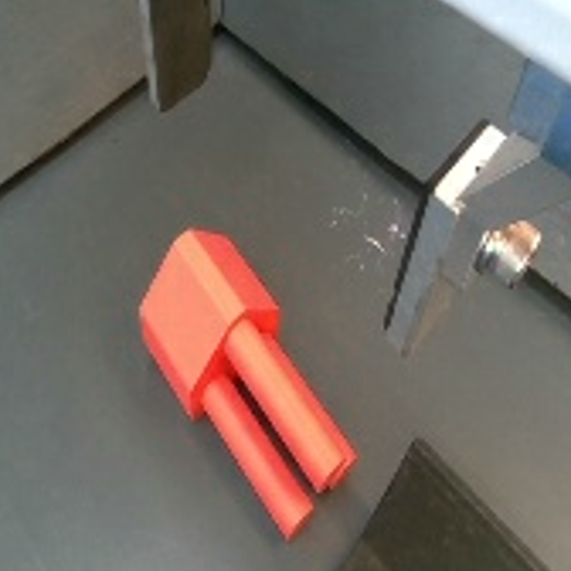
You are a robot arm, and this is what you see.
What's the depth of the point at <348, 470> in this frame? Round it. Spell it out.
Answer:
Twenty-four centimetres
How far is the point at <467, 453> from where the picture was taken? Round it. Spell it out.
Answer:
Twenty-five centimetres
Estimate depth: the point at <307, 260>. Round it. Spell it out.
Answer:
Thirty centimetres
I want the one farther from the camera, the point at <321, 467> or the point at <141, 188>.
Answer:
The point at <141, 188>
Which of the point at <290, 521> and the point at <494, 107> is at the front, depth-wise?
Answer:
The point at <290, 521>
Find the real distance, not the image one, between the point at <467, 453> and the point at <290, 521>. Round it. Spell it out.
Answer:
Nine centimetres
Judging from the image, how far is the point at <348, 470> from the point at <321, 467>? Round it. Spell it out.
Answer:
Four centimetres
